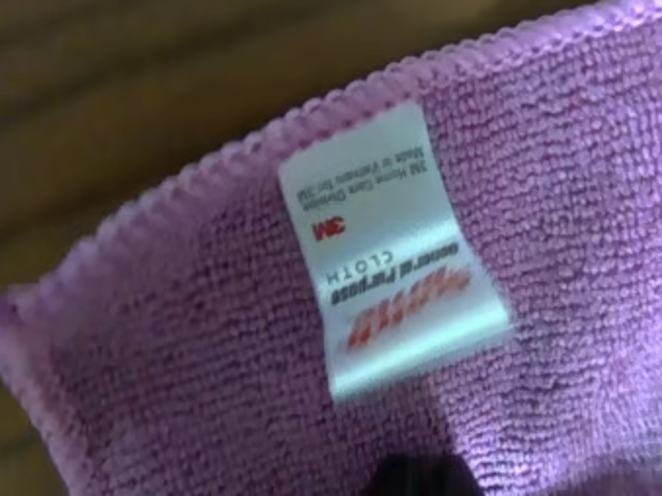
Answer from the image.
How wide do my fingers need to spread to hold the small white tag in cm?
2.2 cm.
How far away from the viewer does the small white tag sit in cm?
9.2 cm.
What's your best estimate of how long the small white tag is in cm?
3.6 cm.
